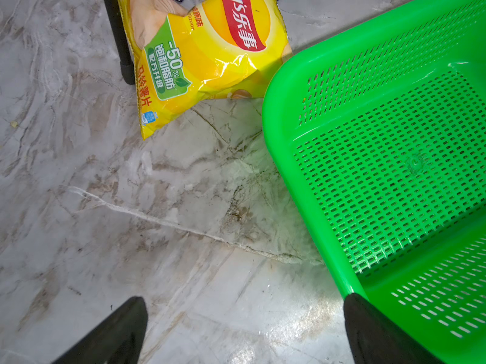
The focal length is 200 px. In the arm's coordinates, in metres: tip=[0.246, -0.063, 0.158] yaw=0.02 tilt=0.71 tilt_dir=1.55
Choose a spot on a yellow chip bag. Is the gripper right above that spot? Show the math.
Yellow chip bag: pixel (212, 52)
Going straight down, the gripper lands at: (240, 267)
Offset right in the image ≈ -0.028 m
Offset up in the image ≈ 0.194 m
Image right, in the arm's axes = (cos(yaw), sin(yaw)) = (cos(0.02), sin(0.02)) = (1.000, 0.020)
Image up, in the arm's axes = (-sin(yaw), cos(yaw)) = (-0.020, 1.000)
Move = offset right * image right + offset up * image up = -0.028 * (1.000, 0.020) + 0.194 * (-0.020, 1.000) = (-0.032, 0.193) m
Target = tip + move = (0.246, -0.063) + (-0.032, 0.193) = (0.214, 0.130) m
Length of the move = sqrt((-0.032)^2 + 0.193^2) = 0.196 m
Lined up (within 0.02 m)? 0.196 >= 0.02, so no
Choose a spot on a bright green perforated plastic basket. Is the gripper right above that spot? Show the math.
Bright green perforated plastic basket: pixel (400, 114)
Going straight down, the gripper lands at: (240, 267)
Offset right in the image ≈ 0.212 m
Offset up in the image ≈ 0.179 m
Image right, in the arm's axes = (cos(yaw), sin(yaw)) = (cos(0.02), sin(0.02)) = (1.000, 0.020)
Image up, in the arm's axes = (-sin(yaw), cos(yaw)) = (-0.020, 1.000)
Move = offset right * image right + offset up * image up = 0.212 * (1.000, 0.020) + 0.179 * (-0.020, 1.000) = (0.208, 0.183) m
Target = tip + move = (0.246, -0.063) + (0.208, 0.183) = (0.454, 0.120) m
Length of the move = sqrt(0.208^2 + 0.183^2) = 0.277 m
Lined up (within 0.02 m)? 0.277 >= 0.02, so no
